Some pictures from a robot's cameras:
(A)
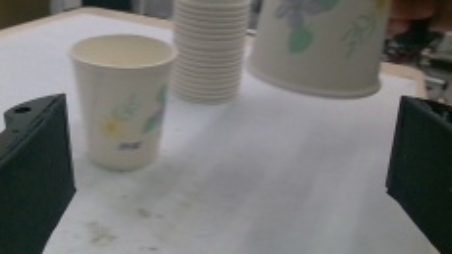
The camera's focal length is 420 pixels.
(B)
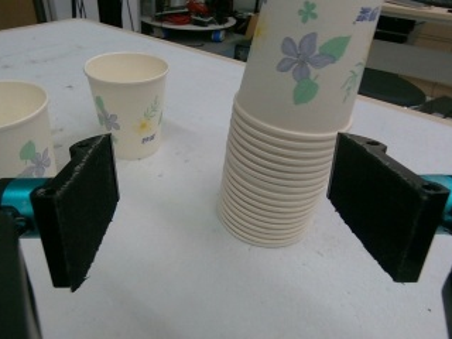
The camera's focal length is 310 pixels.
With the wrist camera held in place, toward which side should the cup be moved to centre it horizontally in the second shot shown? right
